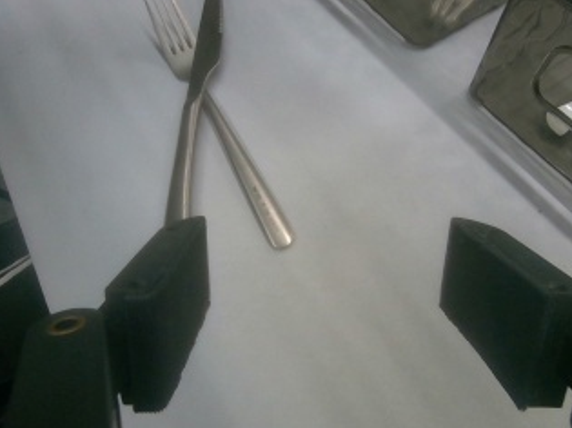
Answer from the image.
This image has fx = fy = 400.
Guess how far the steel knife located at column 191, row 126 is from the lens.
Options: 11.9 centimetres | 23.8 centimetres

23.8 centimetres

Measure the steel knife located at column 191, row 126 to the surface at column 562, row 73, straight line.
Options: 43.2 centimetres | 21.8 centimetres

21.8 centimetres

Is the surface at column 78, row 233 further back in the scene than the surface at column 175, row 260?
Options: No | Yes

Yes

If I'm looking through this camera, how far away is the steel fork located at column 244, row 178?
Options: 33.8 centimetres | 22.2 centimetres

22.2 centimetres

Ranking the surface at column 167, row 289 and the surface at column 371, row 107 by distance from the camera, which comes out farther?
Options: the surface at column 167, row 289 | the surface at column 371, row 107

the surface at column 371, row 107

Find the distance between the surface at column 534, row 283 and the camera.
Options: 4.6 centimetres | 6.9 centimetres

6.9 centimetres

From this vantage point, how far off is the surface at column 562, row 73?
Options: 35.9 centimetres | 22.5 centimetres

22.5 centimetres

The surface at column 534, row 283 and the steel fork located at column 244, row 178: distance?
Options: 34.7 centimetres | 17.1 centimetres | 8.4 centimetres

17.1 centimetres

